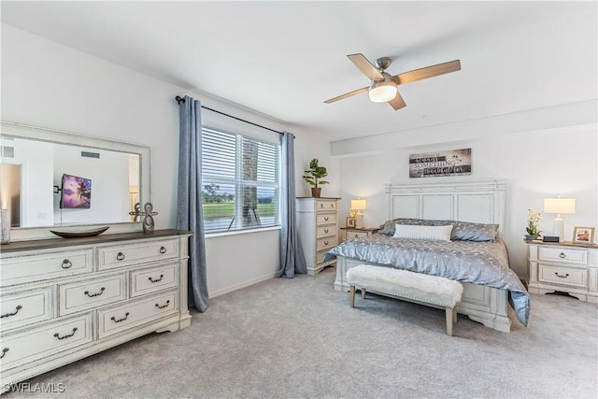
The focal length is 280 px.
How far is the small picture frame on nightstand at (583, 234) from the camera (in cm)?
375.2
